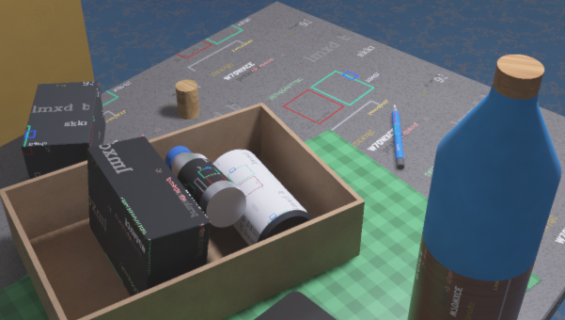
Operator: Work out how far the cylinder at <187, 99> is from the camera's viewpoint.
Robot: Roughly 94.3 centimeters.
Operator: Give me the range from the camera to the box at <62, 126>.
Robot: The camera is 83.5 centimeters from the box at <62, 126>.
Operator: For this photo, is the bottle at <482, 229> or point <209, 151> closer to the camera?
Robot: The bottle at <482, 229> is closer to the camera.
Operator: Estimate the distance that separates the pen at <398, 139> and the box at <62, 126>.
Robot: Around 39.7 centimeters, point to point.
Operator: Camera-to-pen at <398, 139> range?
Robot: About 91.7 centimeters from the camera.
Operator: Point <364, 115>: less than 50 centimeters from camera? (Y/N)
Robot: N
